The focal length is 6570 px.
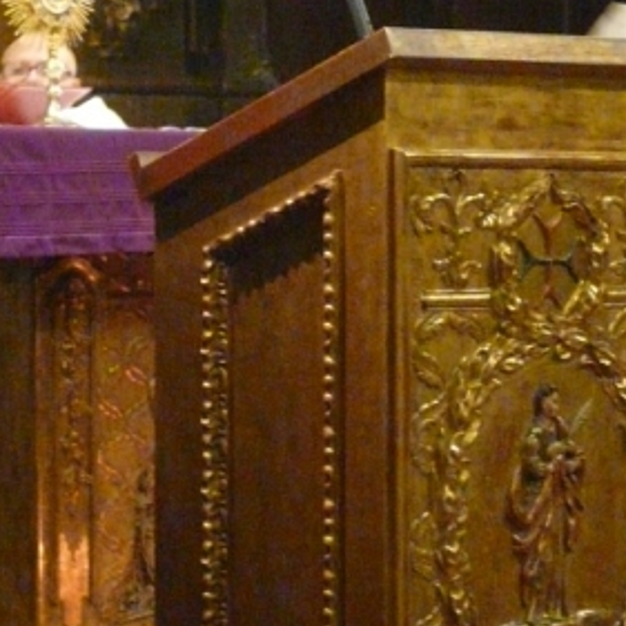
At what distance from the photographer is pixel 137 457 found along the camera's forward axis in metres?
12.2

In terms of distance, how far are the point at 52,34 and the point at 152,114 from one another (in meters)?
3.84

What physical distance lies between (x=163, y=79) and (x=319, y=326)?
35.7ft

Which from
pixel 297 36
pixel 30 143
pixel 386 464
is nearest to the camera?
pixel 386 464

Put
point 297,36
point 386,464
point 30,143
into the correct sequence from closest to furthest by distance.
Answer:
point 386,464 < point 30,143 < point 297,36

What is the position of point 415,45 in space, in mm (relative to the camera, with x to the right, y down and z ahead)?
(110, -288, 7085)

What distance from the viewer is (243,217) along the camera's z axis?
7.46 meters

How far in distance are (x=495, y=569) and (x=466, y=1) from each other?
38.2 ft

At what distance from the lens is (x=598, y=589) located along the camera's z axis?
25.0 feet

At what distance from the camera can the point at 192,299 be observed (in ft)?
24.8

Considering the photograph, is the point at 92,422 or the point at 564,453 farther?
the point at 92,422

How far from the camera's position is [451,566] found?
728cm

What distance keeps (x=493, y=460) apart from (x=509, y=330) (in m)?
0.15

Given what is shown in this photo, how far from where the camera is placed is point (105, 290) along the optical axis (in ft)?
40.1

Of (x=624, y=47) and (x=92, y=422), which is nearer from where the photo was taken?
(x=624, y=47)

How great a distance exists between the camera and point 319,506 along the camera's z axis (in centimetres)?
730

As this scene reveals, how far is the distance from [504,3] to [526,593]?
11.5 metres

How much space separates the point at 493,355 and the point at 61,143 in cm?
461

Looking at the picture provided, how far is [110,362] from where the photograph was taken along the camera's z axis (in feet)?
40.0

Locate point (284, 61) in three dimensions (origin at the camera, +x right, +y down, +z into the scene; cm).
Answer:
(-9, -74, 1942)

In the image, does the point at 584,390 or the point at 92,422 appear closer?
the point at 584,390

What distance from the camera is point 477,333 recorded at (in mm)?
7355

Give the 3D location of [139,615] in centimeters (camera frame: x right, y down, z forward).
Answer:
(-33, 57, 1232)
